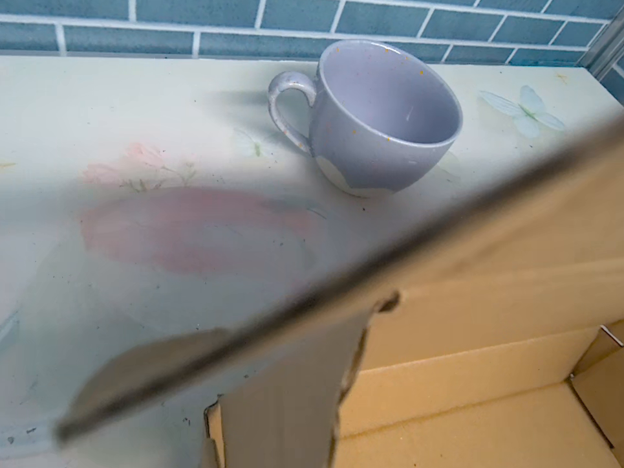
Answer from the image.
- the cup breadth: 116 millimetres
